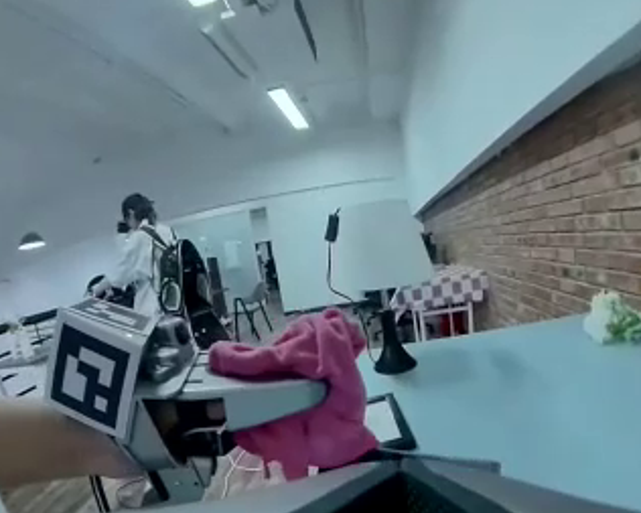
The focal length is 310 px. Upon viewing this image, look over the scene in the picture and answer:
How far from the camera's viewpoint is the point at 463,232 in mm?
2236

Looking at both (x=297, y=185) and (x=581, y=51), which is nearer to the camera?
(x=581, y=51)

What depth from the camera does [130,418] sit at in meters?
0.164

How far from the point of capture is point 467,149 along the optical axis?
1.509 m

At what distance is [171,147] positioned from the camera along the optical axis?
4.923m

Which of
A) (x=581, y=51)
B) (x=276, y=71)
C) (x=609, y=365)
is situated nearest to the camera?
(x=609, y=365)

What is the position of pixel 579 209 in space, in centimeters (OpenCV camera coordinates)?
(81.3, -18.4, 76.1)

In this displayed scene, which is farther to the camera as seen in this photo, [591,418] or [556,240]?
[556,240]

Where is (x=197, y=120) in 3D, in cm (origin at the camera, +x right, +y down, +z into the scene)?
(-182.2, -196.2, 442.6)

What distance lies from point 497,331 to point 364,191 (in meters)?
4.096

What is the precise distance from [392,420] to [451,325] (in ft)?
6.874

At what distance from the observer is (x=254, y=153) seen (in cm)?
489.6

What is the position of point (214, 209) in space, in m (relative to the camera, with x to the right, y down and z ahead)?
(-1.678, -0.741, 4.956)

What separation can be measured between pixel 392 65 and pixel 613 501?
3892 millimetres

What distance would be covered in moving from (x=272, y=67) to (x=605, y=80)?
9.800 ft

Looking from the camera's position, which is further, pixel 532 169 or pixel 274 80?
pixel 274 80

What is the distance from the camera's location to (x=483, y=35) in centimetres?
104.2

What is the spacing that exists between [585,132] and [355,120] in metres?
4.336

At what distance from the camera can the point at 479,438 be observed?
1.042 feet

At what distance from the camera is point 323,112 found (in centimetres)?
444.7

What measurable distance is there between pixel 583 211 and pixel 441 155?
1.523 meters

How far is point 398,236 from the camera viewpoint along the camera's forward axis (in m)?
0.559

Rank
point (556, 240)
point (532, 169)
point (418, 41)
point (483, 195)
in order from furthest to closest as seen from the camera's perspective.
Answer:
1. point (418, 41)
2. point (483, 195)
3. point (532, 169)
4. point (556, 240)
